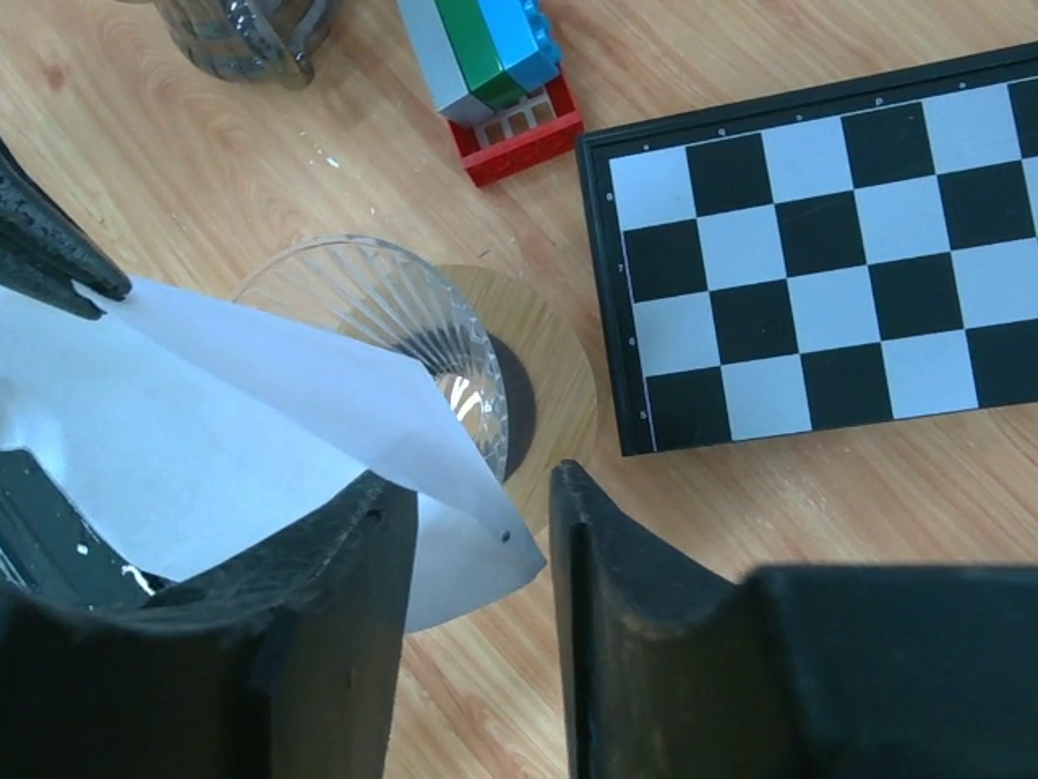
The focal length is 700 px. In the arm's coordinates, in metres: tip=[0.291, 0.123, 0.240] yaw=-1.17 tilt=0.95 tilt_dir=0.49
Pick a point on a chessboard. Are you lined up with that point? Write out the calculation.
Chessboard: at (900, 244)
Where the gripper would land if lowered vertically: (481, 469)
Error right in the picture ≈ 0.162 m
Error up in the picture ≈ 0.092 m
Picture right, in the arm's axes = (cos(yaw), sin(yaw)) = (cos(-1.17), sin(-1.17)) = (0.390, -0.921)
Picture up, in the arm's axes = (-sin(yaw), cos(yaw)) = (0.921, 0.390)
Move = error right × picture right + error up × picture up = 0.162 × (0.390, -0.921) + 0.092 × (0.921, 0.390) = (0.148, -0.113) m
Goal = tip + move = (0.291, 0.123) + (0.148, -0.113) = (0.439, 0.010) m
Distance to move = √(0.148² + (-0.113)²) = 0.186 m
Lined up (within 0.02 m)? 0.186 ≥ 0.02, so no
